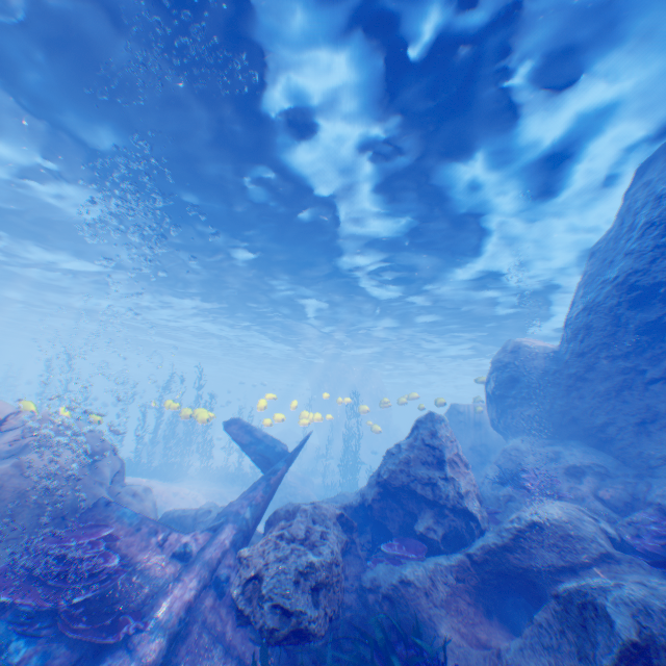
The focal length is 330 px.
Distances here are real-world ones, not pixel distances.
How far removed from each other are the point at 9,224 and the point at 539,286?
90.3 ft

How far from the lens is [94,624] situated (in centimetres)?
518

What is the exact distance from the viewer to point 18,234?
17.8 meters

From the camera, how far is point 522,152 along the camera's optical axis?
9.80m

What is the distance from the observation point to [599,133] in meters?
8.99

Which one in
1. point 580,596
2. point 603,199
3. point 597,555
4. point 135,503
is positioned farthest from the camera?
point 603,199

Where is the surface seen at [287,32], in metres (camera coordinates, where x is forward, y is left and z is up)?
(7.40, 1.01, 6.67)

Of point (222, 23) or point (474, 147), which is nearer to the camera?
point (222, 23)

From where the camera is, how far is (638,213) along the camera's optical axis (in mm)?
8844

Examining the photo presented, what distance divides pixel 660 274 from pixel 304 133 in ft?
33.3

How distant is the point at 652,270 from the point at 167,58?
1318cm

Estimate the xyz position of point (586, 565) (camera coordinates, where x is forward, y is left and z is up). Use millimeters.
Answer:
(6156, -4685, -4300)

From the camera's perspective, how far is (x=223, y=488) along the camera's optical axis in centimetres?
2195

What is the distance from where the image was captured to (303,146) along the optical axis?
34.0ft

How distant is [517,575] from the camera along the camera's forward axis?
664 cm

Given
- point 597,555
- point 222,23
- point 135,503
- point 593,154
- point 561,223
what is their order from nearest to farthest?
point 597,555 → point 222,23 → point 135,503 → point 593,154 → point 561,223

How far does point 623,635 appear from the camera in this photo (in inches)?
158

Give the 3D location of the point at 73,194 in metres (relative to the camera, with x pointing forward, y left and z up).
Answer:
(13.88, 10.82, 5.79)

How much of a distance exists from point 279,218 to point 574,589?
13.9 m

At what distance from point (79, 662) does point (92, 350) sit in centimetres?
5955

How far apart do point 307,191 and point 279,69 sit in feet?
14.4

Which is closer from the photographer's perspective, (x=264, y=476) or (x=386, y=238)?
(x=264, y=476)

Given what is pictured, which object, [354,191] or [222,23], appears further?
[354,191]
